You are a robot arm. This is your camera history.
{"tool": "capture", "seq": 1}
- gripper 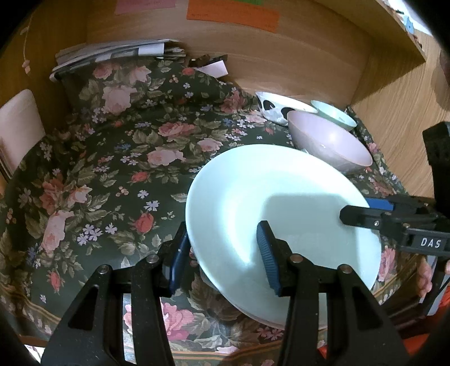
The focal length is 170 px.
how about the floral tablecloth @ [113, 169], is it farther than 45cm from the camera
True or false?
False
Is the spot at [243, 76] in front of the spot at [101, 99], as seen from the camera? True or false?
False
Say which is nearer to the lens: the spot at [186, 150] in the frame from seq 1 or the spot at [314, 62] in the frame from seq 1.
The spot at [186, 150] in the frame from seq 1
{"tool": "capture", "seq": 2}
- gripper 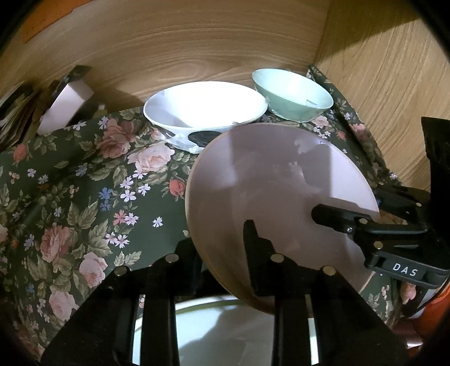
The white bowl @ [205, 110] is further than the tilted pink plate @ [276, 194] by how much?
7.7cm
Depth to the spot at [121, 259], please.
11.9cm
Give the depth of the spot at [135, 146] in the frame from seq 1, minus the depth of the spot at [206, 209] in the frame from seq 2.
10.9cm
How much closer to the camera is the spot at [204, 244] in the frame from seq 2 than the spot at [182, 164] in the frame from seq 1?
12.1cm
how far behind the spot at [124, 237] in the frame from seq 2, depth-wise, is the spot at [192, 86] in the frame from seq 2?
9.3cm
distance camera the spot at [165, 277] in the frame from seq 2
6.3cm
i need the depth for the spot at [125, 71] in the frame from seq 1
19.7cm
